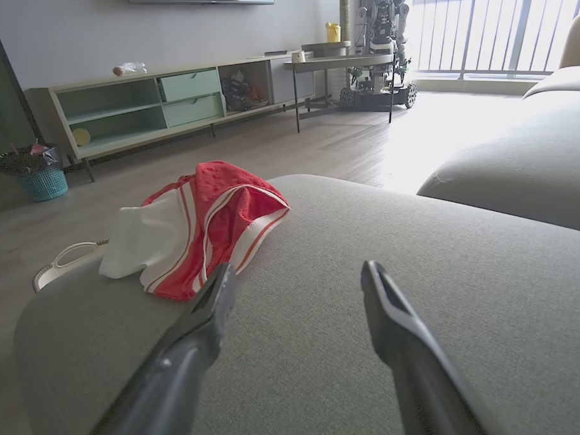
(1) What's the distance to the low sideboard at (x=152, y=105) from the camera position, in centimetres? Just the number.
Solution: 200.8
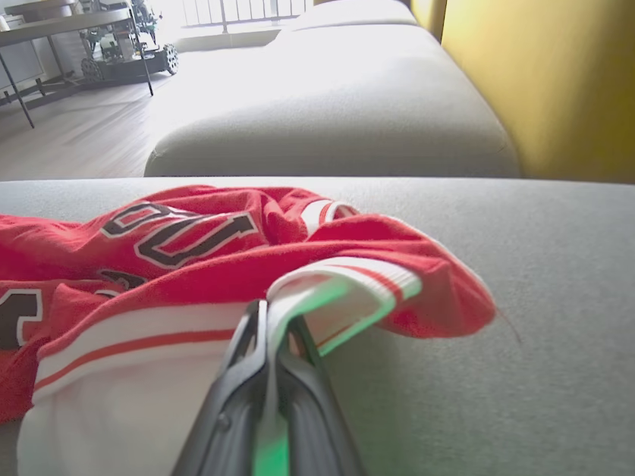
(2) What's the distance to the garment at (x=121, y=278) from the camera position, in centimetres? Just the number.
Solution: 17.8
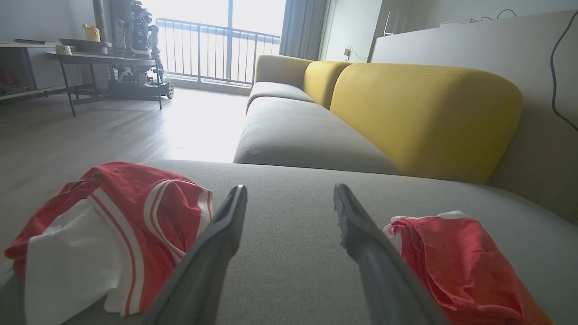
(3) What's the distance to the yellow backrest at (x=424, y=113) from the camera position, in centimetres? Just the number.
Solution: 71.9
